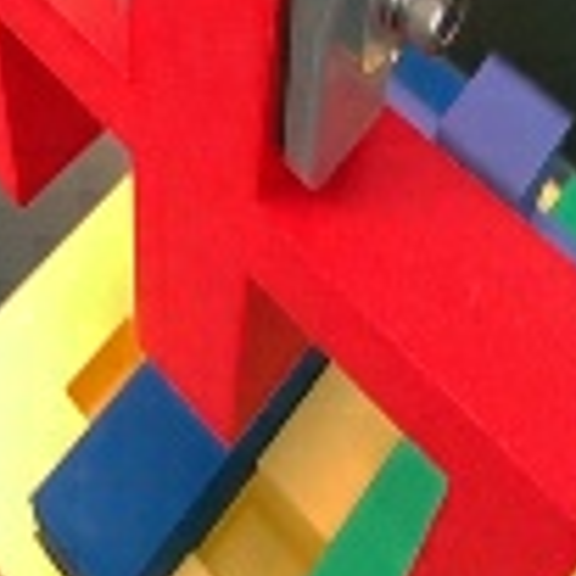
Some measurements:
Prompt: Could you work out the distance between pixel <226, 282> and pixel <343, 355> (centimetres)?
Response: My estimate is 2.8 centimeters.

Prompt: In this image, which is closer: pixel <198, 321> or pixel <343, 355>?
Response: Closer: pixel <343, 355>

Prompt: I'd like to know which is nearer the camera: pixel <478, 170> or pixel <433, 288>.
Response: The nearer one is pixel <433, 288>.

